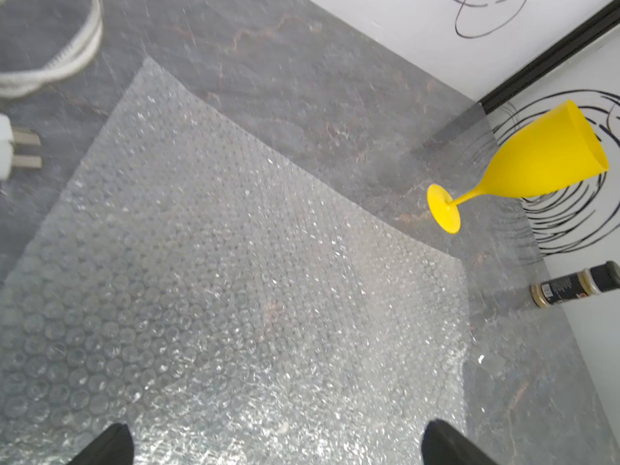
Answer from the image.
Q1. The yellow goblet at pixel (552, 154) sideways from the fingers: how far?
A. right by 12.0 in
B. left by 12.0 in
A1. A

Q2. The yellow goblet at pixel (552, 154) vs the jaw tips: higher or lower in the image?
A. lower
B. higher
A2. B

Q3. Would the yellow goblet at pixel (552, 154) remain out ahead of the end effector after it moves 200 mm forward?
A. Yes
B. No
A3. A

